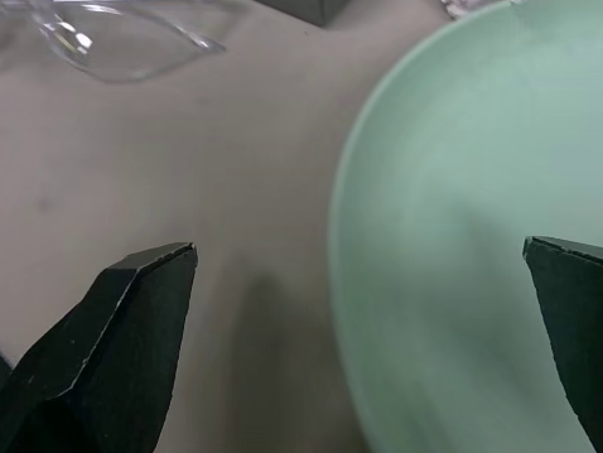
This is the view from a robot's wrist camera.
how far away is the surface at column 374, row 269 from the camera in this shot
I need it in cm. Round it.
It's about 12 centimeters away.
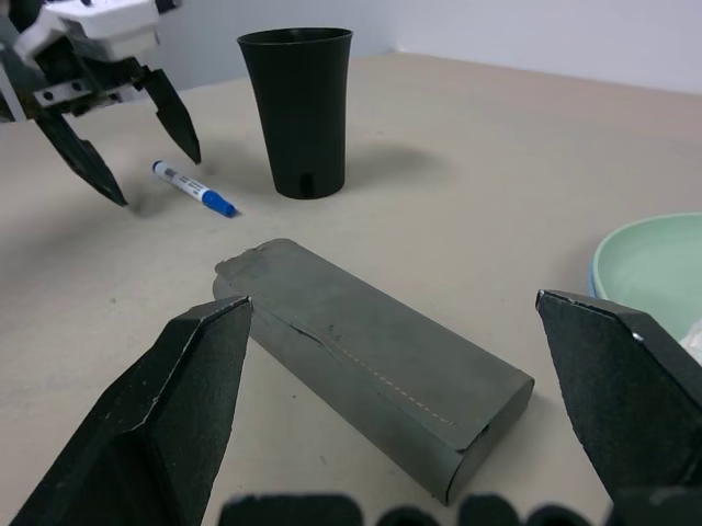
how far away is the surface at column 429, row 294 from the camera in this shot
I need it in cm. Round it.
It's about 24 centimeters away.
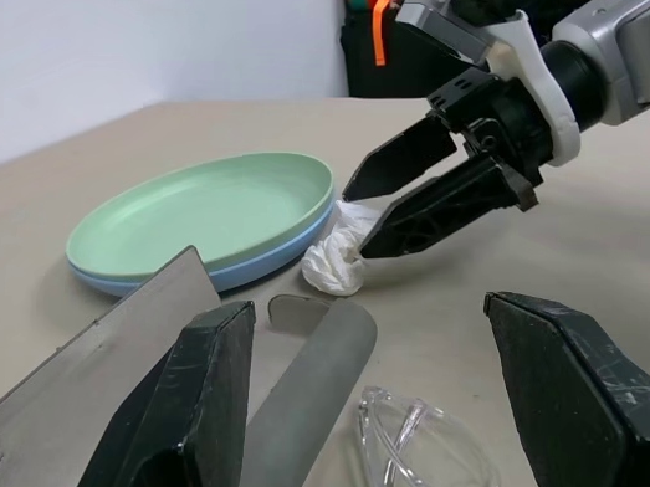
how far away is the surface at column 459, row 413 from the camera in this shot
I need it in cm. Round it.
It's about 19 centimeters away.
